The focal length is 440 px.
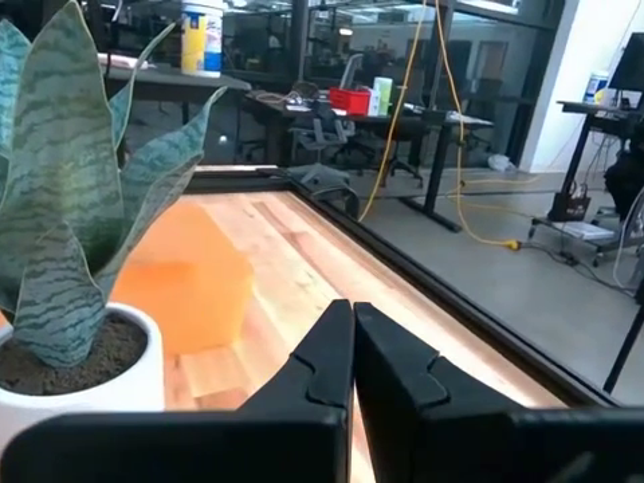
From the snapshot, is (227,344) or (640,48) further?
(640,48)

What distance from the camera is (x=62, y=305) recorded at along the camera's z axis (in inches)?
7.81

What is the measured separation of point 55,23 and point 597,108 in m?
3.271

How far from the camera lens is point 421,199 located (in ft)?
11.537

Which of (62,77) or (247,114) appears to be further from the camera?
(247,114)

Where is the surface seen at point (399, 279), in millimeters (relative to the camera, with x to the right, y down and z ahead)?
(91, 45, 514)

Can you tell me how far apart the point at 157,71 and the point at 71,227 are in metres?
1.145

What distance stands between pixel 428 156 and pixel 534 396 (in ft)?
11.803

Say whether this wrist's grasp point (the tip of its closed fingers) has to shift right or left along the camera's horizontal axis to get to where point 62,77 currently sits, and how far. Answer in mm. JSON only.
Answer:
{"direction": "left", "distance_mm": 90}

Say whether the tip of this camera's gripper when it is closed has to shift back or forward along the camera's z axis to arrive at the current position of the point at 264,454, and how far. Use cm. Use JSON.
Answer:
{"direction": "back", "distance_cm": 7.5}

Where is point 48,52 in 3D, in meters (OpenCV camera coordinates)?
(-0.081, -0.056, 0.126)

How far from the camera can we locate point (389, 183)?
3.776m

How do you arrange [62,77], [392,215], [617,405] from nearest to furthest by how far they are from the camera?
[62,77], [617,405], [392,215]

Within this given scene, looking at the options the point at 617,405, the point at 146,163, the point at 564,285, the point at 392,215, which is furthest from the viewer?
the point at 392,215

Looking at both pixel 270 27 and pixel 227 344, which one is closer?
pixel 227 344

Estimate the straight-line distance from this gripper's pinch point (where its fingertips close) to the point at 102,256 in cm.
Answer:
14.6

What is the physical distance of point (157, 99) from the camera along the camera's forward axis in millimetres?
1136

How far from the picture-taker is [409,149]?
3654 mm

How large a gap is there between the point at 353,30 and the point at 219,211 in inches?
127.00

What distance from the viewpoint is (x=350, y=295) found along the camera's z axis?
468 mm

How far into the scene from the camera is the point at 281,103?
2530mm

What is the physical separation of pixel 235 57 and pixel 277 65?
0.324 meters

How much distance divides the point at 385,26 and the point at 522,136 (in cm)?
183.2

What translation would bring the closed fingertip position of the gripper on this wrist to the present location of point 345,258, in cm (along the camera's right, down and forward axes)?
(2.0, 0.3, 44.4)

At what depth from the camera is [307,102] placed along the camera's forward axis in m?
2.552

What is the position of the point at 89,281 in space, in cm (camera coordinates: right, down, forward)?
(-10.7, 1.8, 19.6)

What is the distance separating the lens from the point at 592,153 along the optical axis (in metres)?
3.272
